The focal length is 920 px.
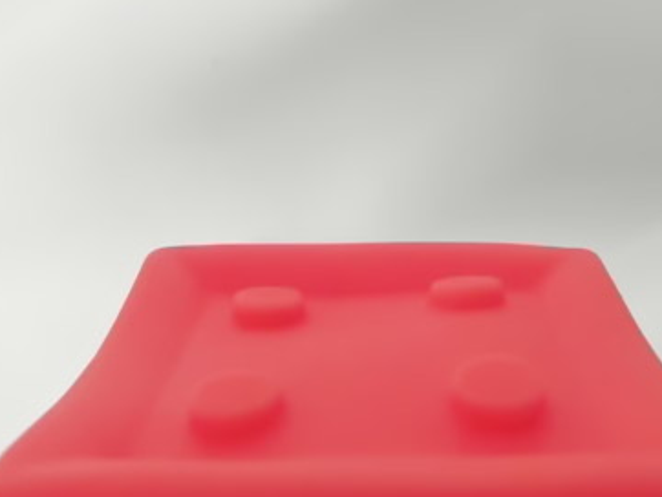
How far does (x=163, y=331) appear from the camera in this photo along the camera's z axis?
0.291 feet

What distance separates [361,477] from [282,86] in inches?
6.36

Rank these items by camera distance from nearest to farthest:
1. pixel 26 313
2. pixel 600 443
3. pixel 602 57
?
1. pixel 600 443
2. pixel 602 57
3. pixel 26 313

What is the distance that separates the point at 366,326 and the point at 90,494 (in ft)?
0.105

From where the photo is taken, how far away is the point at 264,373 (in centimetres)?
8.2

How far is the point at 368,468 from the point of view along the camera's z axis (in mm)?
67

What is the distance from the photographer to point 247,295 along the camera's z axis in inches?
3.70

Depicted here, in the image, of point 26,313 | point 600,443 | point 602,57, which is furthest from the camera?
point 26,313

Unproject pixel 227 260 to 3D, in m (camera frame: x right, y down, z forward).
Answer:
(-0.011, 0.001, 0.101)

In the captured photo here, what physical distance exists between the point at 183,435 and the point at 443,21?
157 mm

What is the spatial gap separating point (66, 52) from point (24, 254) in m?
0.052

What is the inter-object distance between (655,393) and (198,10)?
0.164 m

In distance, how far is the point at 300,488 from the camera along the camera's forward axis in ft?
0.217

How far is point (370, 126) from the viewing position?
0.718ft

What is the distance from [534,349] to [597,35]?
144 millimetres

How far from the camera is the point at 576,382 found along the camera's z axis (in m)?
0.077

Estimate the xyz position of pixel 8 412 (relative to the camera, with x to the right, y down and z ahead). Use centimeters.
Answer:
(-8.3, 4.3, 24.9)

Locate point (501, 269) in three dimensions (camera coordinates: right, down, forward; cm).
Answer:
(1.9, 0.2, 10.0)

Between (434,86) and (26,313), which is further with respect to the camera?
(26,313)

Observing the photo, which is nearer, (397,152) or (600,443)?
(600,443)

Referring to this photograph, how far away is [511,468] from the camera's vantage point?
0.066 m

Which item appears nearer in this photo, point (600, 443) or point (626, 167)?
point (600, 443)

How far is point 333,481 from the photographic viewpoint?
66 millimetres
